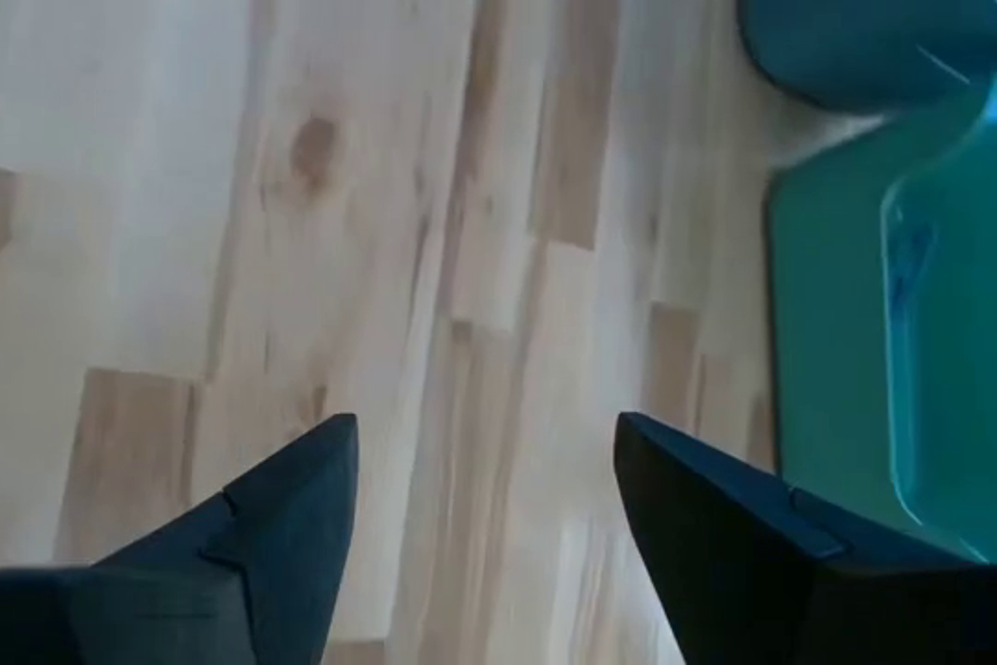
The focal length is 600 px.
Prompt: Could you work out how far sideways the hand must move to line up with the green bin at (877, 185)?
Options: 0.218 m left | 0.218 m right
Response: 0.218 m right

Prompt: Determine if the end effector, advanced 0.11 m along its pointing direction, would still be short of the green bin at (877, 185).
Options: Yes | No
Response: Yes

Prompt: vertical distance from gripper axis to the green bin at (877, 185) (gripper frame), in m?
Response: 0.020 m up

